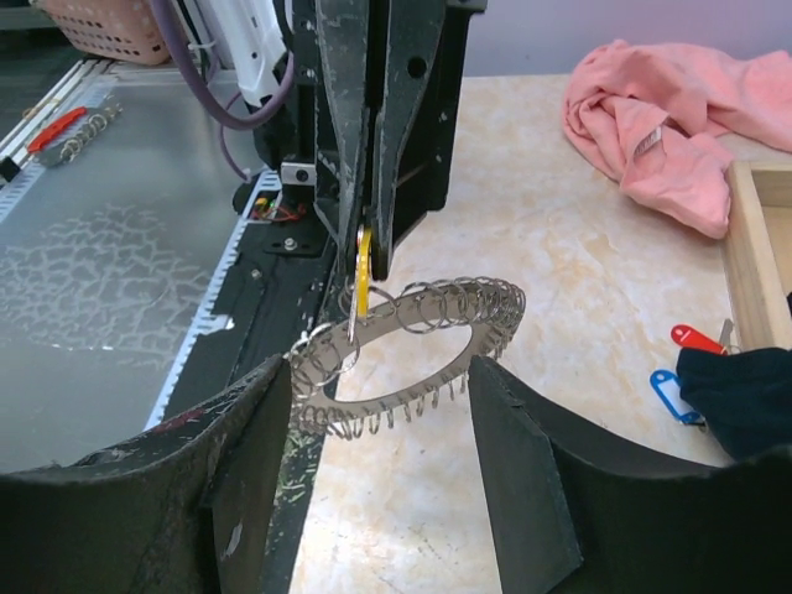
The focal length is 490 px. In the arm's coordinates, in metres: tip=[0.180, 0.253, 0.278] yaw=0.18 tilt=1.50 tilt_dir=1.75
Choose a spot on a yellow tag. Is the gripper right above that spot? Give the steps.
Yellow tag: at (364, 250)
Spot straight below the gripper: (422, 534)
Offset right in the picture ≈ -0.005 m
Offset up in the picture ≈ 0.030 m
Picture right, in the arm's axes = (cos(yaw), sin(yaw)) = (cos(0.18), sin(0.18)) = (0.984, 0.179)
Picture up, in the arm's axes = (-sin(yaw), cos(yaw)) = (-0.179, 0.984)
Move = offset right × picture right + offset up × picture up = -0.005 × (0.984, 0.179) + 0.030 × (-0.179, 0.984) = (-0.010, 0.029) m
New position = tip + move = (0.180, 0.253) + (-0.010, 0.029) = (0.170, 0.282) m
Distance to move = √((-0.010)² + 0.029²) = 0.031 m
Lined up (within 0.02 m)? 0.031 ≥ 0.02, so no
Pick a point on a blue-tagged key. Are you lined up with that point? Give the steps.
Blue-tagged key: at (663, 383)
Spot straight below the gripper: (422, 534)
Offset right in the picture ≈ 0.209 m
Offset up in the picture ≈ 0.110 m
Picture right, in the arm's axes = (cos(yaw), sin(yaw)) = (cos(0.18), sin(0.18)) = (0.984, 0.179)
Picture up, in the arm's axes = (-sin(yaw), cos(yaw)) = (-0.179, 0.984)
Move = offset right × picture right + offset up × picture up = 0.209 × (0.984, 0.179) + 0.110 × (-0.179, 0.984) = (0.186, 0.146) m
New position = tip + move = (0.180, 0.253) + (0.186, 0.146) = (0.366, 0.399) m
Distance to move = √(0.186² + 0.146²) = 0.236 m
Lined up (within 0.02 m)? 0.236 ≥ 0.02, so no
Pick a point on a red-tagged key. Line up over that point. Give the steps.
Red-tagged key: at (686, 337)
Spot straight below the gripper: (422, 534)
Offset right in the picture ≈ 0.241 m
Offset up in the picture ≈ 0.153 m
Picture right, in the arm's axes = (cos(yaw), sin(yaw)) = (cos(0.18), sin(0.18)) = (0.984, 0.179)
Picture up, in the arm's axes = (-sin(yaw), cos(yaw)) = (-0.179, 0.984)
Move = offset right × picture right + offset up × picture up = 0.241 × (0.984, 0.179) + 0.153 × (-0.179, 0.984) = (0.210, 0.194) m
New position = tip + move = (0.180, 0.253) + (0.210, 0.194) = (0.390, 0.447) m
Distance to move = √(0.210² + 0.194²) = 0.286 m
Already lined up (within 0.02 m)? 0.286 ≥ 0.02, so no
